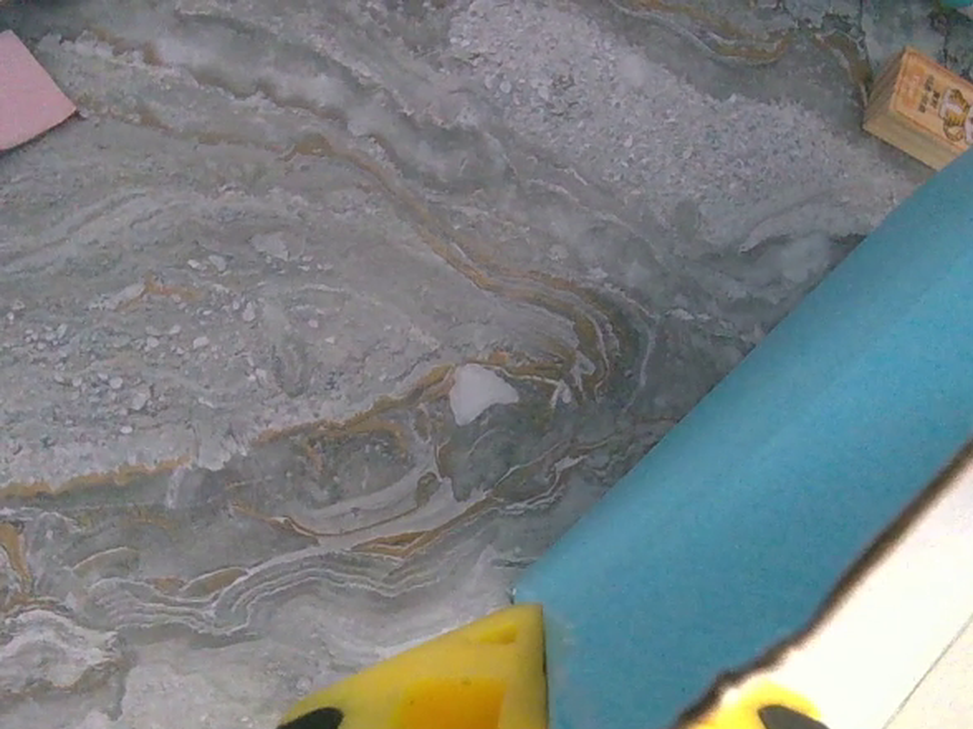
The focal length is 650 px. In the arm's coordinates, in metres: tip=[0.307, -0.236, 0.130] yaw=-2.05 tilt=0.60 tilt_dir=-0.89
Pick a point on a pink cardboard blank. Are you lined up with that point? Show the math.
Pink cardboard blank: pixel (35, 106)
Where the gripper would land if lowered straight down: (450, 546)
Gap right in the image ≈ -0.116 m
Gap up in the image ≈ 0.123 m
Image right, in the arm's axes = (cos(yaw), sin(yaw)) = (cos(-2.05), sin(-2.05)) = (-0.461, -0.887)
Image up, in the arm's axes = (-sin(yaw), cos(yaw)) = (0.887, -0.461)
Move = gap right × image right + gap up × image up = -0.116 × (-0.461, -0.887) + 0.123 × (0.887, -0.461) = (0.163, 0.046) m
New position = tip + move = (0.307, -0.236) + (0.163, 0.046) = (0.470, -0.190) m
Distance to move = √(0.163² + 0.046²) = 0.169 m
Lined up (within 0.02 m)? 0.169 ≥ 0.02, so no
